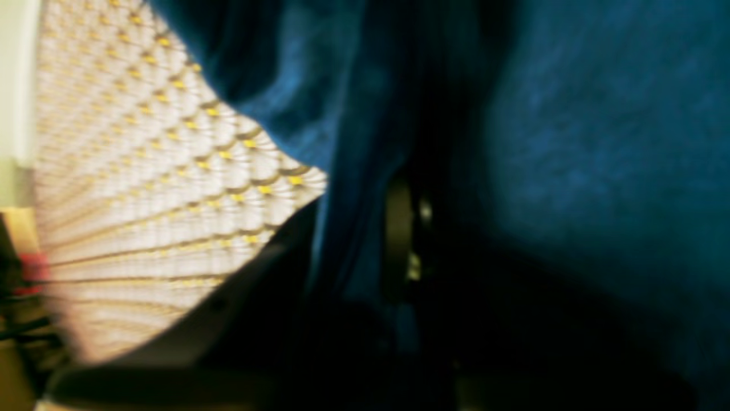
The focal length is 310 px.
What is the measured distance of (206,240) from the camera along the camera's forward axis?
0.701 feet

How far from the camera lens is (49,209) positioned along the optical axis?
1.473 feet

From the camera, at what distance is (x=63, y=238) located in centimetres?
43.6

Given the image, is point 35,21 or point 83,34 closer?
point 83,34

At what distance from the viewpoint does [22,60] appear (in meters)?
0.373

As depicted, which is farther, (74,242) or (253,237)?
(74,242)

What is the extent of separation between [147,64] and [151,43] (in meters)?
0.015

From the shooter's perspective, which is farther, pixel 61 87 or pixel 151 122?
pixel 61 87

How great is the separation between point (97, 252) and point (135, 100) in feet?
0.733

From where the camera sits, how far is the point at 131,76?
233 millimetres

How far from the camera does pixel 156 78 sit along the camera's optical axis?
213 millimetres

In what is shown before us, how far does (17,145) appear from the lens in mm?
475

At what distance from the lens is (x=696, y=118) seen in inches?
3.04

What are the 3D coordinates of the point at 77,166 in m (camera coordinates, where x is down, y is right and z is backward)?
(-0.047, -0.325, -0.338)

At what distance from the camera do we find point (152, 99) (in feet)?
0.725

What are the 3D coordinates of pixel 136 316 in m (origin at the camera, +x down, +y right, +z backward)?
(0.111, -0.241, -0.317)

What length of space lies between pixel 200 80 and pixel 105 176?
0.196 metres

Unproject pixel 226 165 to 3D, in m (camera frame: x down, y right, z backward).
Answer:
(-0.026, -0.087, -0.186)

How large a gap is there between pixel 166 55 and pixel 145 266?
0.604ft

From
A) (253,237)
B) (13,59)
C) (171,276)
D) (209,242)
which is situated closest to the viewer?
(253,237)

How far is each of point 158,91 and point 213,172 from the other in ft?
0.259

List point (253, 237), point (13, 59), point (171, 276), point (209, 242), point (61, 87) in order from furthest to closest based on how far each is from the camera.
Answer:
point (13, 59) → point (61, 87) → point (171, 276) → point (209, 242) → point (253, 237)

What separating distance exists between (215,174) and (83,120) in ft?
0.737
